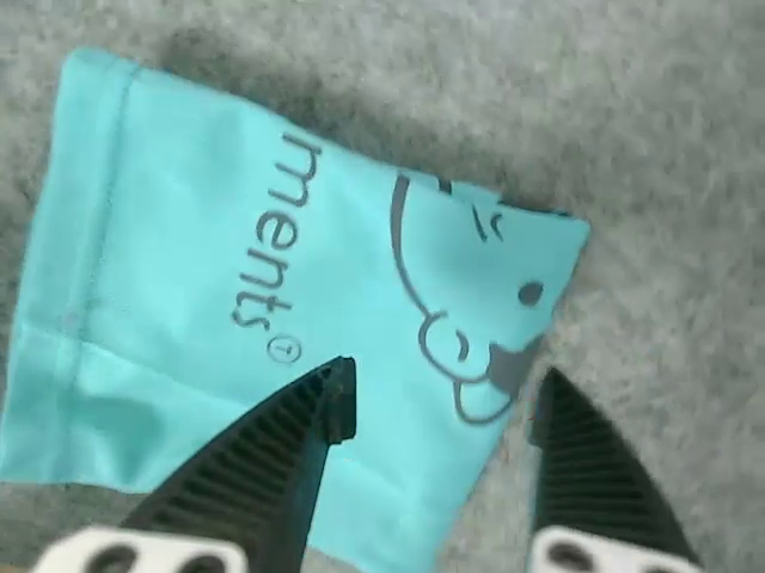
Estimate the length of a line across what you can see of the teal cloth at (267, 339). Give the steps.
Actual span ≈ 18.0 cm
Opposite edges: (26, 257), (505, 420)
Apparent span = √((505 − 26)² + (420 − 257)²) = 506 px
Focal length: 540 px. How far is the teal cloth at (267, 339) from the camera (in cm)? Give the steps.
Depth = focal length × actual span ÷ apparent span = 540 × 18.0 ÷ 506 = 19.2 cm
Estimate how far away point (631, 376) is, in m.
0.208
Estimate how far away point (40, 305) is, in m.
0.189
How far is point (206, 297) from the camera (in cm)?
19.4
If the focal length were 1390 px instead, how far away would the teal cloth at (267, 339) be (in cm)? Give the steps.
Depth = focal length × actual span ÷ apparent span = 1390 × 18.0 ÷ 506 = 49.4 cm
